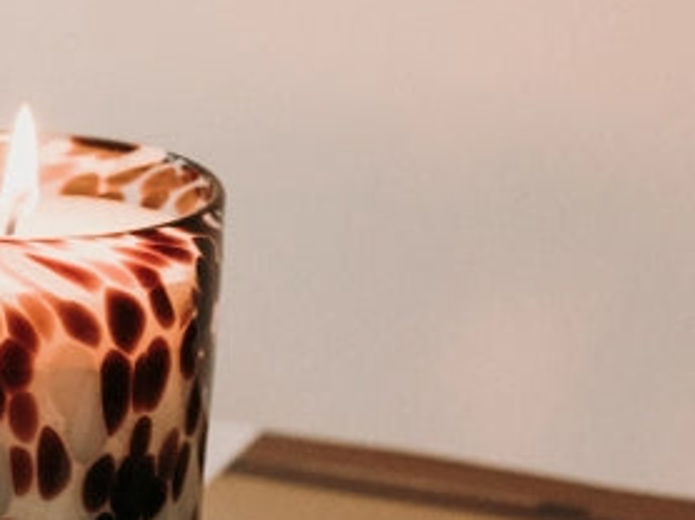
depth of the lit candle
A rough figure will do.
621 mm.
What distance is there between the spot at x=33, y=418 and the candle flame seen at x=21, y=173? A rough figure will do.
61 mm.
Which object has the greater depth, the candle flame or the spot at x=511, y=213?
The spot at x=511, y=213.
Where along the depth axis is the spot at x=398, y=378, counting from the camera? A rough figure will do.
839 mm.
